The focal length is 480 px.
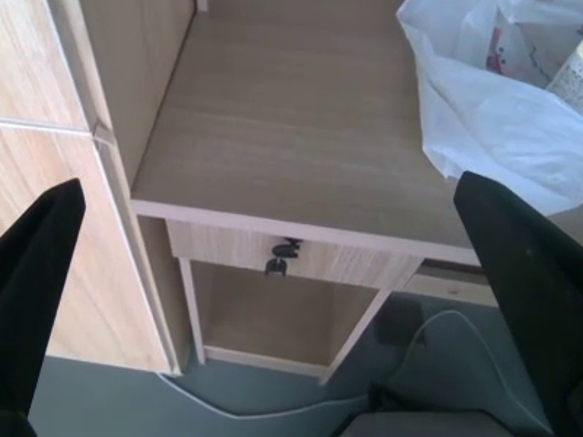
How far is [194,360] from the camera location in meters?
1.063

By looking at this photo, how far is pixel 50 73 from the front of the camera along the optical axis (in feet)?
1.051

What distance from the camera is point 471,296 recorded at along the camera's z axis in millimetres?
603

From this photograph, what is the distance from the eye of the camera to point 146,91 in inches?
18.78

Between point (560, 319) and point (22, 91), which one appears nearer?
point (560, 319)

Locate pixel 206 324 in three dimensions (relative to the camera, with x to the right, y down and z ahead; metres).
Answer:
(-0.169, 0.209, 0.952)

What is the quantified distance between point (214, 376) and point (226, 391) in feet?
0.130

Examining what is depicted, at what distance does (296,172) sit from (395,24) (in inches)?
11.70

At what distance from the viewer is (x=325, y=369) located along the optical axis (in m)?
0.990

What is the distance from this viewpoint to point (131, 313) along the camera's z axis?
700 mm

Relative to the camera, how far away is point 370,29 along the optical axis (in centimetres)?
66.1

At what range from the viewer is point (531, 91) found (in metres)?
0.465

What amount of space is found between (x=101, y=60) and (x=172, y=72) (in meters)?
0.242

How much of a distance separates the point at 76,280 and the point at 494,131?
51.6 centimetres

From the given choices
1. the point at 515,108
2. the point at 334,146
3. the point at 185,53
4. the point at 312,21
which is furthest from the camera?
the point at 312,21

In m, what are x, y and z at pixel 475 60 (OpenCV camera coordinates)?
(0.215, -0.187, 0.614)

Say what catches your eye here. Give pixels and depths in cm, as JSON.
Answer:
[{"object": "shopping bag", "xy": [500, 115], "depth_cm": 47.7}]

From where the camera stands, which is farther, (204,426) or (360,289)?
(204,426)
